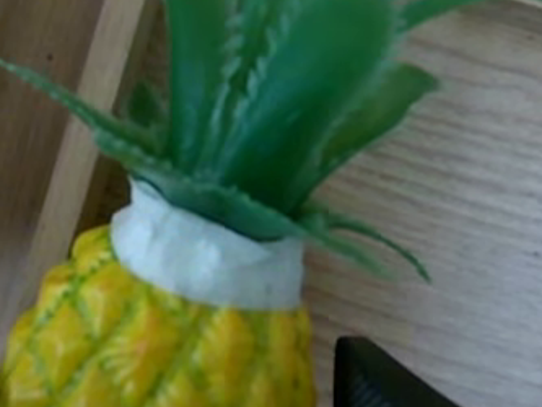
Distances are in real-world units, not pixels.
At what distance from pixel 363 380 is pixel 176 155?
0.046 metres

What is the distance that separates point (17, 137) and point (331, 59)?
9.8 centimetres

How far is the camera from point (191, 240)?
94 millimetres

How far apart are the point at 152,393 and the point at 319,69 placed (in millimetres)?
51

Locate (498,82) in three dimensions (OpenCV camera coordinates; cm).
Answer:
(5.0, -2.7, 14.1)

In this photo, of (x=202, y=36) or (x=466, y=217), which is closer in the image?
(x=202, y=36)

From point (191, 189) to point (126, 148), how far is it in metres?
0.011

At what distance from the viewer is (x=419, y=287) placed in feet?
0.473

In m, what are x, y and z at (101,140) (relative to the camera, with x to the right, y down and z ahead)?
(-0.025, -0.009, 0.092)

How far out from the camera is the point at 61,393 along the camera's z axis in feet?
0.286

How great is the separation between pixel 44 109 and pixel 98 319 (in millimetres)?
79

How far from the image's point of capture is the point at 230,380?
92mm

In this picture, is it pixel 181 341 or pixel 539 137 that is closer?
pixel 181 341

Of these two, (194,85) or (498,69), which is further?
(498,69)

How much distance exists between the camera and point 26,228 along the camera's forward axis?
0.153 meters

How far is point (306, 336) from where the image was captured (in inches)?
4.05

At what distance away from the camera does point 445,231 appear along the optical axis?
143 millimetres

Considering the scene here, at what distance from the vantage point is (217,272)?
9.4 centimetres

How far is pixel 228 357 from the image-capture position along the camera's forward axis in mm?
92

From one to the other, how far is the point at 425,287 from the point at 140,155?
0.080 m

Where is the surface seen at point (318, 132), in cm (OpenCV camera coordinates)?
(0.7, -1.0, 9.2)
